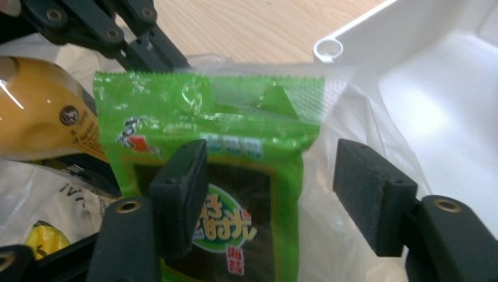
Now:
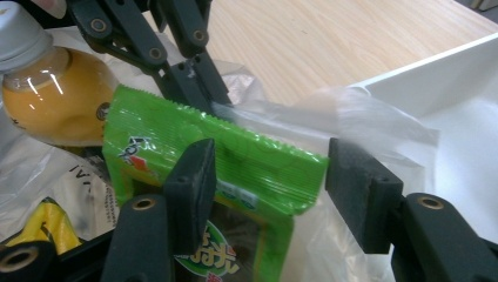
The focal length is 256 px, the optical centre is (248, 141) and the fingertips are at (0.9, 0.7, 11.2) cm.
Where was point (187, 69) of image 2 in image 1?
[144, 43]
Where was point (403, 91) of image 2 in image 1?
[376, 36]
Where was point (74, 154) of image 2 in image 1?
[53, 168]
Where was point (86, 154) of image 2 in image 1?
[63, 165]
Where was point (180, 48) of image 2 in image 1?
[132, 29]
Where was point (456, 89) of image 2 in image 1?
[430, 26]
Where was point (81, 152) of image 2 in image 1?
[58, 163]
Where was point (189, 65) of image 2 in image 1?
[145, 38]
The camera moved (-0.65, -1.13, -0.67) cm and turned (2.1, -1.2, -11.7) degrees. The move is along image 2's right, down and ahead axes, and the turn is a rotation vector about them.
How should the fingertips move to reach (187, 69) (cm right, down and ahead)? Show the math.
Match in image 1: (144, 43)
Lens distortion: small
Without the rotation = (144, 43) rotated by (-2.1, 1.2, 11.7) degrees = (172, 36)
Shift in y = 36 - 69 = -33 px
Pixels from centre = 36 - 141 = -105 px
Depth = (focal length · move down - pixels from centre · move ahead) / shift = (256 · (-1.13) - (-105) · (-0.67)) / (-33) = (-289.28 - 70.35) / (-33) = -359.63 / (-33) = 10.9 cm
Right of the camera = (x - centre x) · depth / focal length = (187 - 248) · 10.9 / 256 = -2.6 cm
Down from the camera = (y - centre y) · depth / focal length = (69 - 141) · 10.9 / 256 = -3.1 cm
From the fingertips = (right, down, depth) - fingertips = (-2.6, -3.1, 10.9) - (0.9, 0.7, 11.2) = (-3.5, -3.8, -0.3) cm
Is that point where the fingertips would close? no
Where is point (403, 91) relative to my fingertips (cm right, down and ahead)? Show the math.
Match in image 1: (376, 36)
Lens distortion: small
Without the rotation = (376, 36) rotated by (-2.1, 1.2, 11.7) degrees = (399, 74)
Shift in y = 74 - 91 = -17 px
Pixels from centre = 74 - 141 = -67 px
Depth = (focal length · move down - pixels from centre · move ahead) / shift = (256 · (-1.13) - (-67) · (-0.67)) / (-17) = (-289.28 - 44.89) / (-17) = -334.17 / (-17) = 19.7 cm
Right of the camera = (x - centre x) · depth / focal length = (403 - 248) · 19.7 / 256 = 11.9 cm
Down from the camera = (y - centre y) · depth / focal length = (91 - 141) · 19.7 / 256 = -3.8 cm
From the fingertips = (right, down, depth) - fingertips = (11.9, -3.8, 19.7) - (0.9, 0.7, 11.2) = (11.0, -4.5, 8.5) cm
Is that point where the fingertips would close? no
